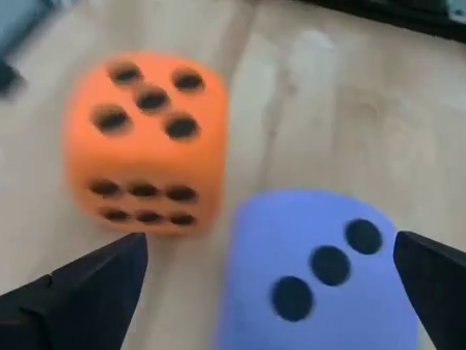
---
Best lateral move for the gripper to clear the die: right.
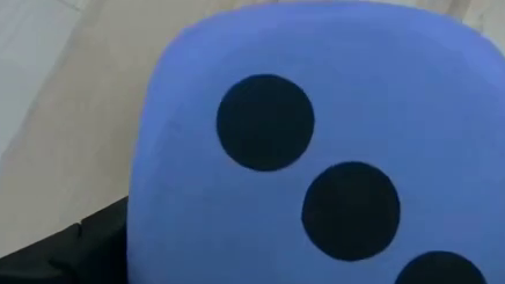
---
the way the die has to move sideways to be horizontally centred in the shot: left.
